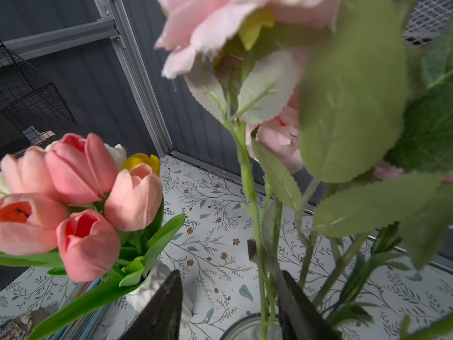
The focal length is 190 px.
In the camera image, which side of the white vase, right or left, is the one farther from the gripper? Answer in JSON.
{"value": "left"}

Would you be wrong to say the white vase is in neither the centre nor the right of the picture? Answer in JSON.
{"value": "no"}

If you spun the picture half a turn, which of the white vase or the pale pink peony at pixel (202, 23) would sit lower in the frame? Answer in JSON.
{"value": "the pale pink peony"}

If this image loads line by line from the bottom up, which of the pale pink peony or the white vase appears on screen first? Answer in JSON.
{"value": "the white vase"}

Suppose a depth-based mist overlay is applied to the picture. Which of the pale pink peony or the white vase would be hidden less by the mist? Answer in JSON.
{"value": "the pale pink peony"}

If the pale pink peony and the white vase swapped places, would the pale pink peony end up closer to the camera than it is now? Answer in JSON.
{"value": "no"}

